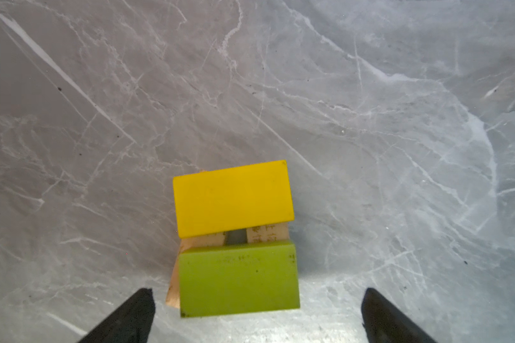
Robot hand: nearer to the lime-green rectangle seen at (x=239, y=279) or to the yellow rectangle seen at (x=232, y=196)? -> lime-green rectangle
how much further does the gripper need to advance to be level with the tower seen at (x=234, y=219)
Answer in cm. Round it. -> 3
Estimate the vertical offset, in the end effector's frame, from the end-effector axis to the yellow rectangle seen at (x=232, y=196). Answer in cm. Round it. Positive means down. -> -3
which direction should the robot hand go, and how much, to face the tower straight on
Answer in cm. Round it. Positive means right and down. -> -1, -2
